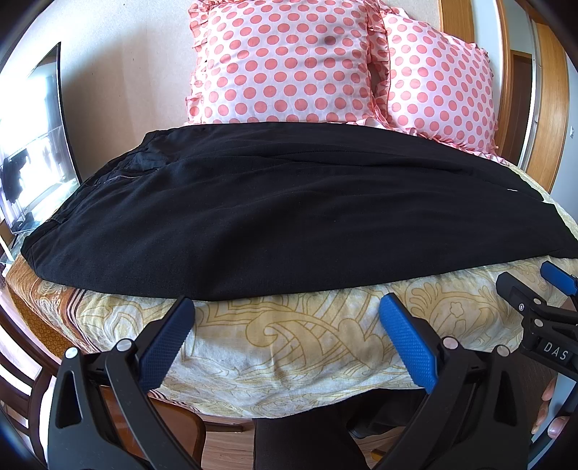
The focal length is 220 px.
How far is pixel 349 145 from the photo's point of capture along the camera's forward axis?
261 millimetres

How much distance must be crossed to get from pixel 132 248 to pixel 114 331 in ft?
0.20

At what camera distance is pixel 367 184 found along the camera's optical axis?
186mm

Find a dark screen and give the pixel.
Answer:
(33, 145)

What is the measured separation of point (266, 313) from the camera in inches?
4.16

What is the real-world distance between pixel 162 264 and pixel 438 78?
0.63 meters

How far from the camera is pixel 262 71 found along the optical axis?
382 millimetres

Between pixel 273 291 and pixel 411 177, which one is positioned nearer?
pixel 273 291

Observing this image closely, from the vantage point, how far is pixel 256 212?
14.3 centimetres

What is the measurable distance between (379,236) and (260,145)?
7.09 inches

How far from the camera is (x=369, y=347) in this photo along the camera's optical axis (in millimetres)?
95

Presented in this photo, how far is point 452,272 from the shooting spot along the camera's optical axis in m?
0.12

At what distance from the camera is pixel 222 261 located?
0.12m

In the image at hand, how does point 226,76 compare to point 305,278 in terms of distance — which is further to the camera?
point 226,76

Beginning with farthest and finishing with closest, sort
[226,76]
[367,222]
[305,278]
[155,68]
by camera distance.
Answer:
1. [155,68]
2. [226,76]
3. [367,222]
4. [305,278]

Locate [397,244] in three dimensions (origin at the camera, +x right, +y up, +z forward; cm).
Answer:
(6.9, -0.5, 12.9)

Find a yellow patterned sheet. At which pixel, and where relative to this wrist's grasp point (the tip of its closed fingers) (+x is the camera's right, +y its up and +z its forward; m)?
(289,344), offset (0.001, -0.016, -0.034)

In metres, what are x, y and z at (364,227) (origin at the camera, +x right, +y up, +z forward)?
(0.050, 0.006, 0.140)

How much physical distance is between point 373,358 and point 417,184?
178 millimetres
